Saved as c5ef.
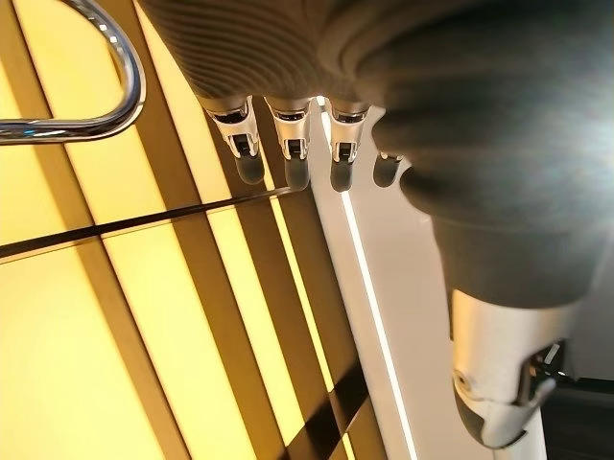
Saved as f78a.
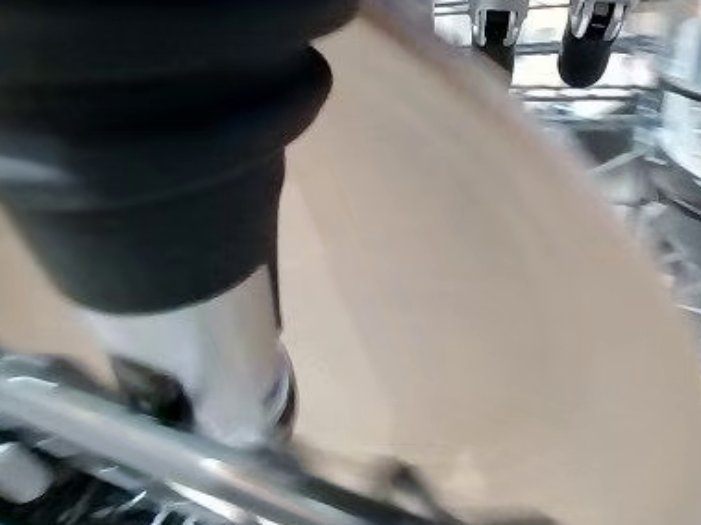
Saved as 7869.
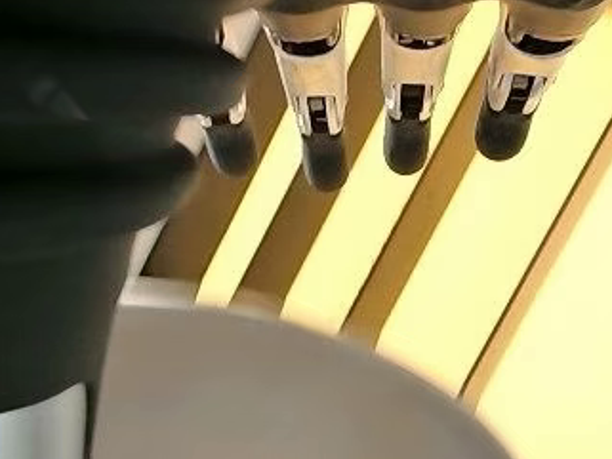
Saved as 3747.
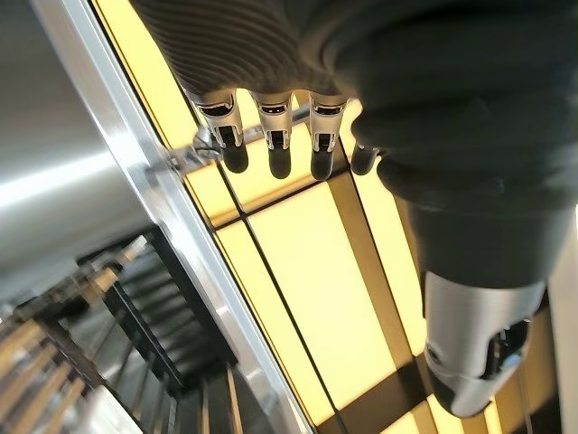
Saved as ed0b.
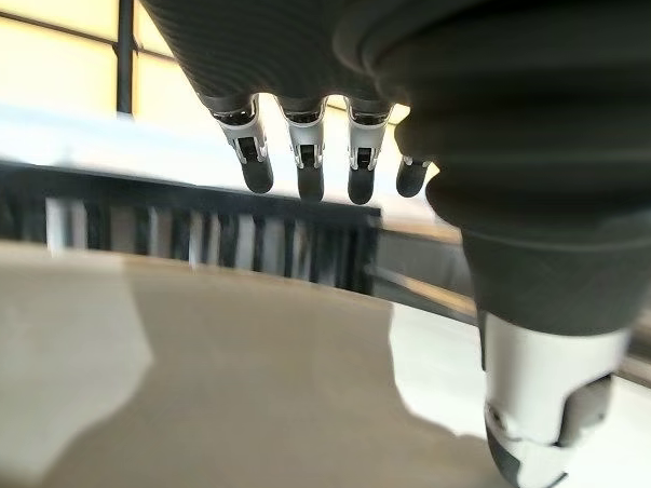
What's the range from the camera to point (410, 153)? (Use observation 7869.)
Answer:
7.3 inches.
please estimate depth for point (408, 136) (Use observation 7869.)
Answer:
7.2 inches.
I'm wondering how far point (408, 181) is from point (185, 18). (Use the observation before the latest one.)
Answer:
2.4 inches.
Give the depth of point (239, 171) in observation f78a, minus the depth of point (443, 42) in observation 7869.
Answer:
-3.2 inches.
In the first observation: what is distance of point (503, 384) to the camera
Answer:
4.5 inches.
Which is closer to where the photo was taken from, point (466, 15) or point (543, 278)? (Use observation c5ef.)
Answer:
Point (466, 15).
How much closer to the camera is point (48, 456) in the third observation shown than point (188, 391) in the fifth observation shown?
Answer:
2.5 inches.
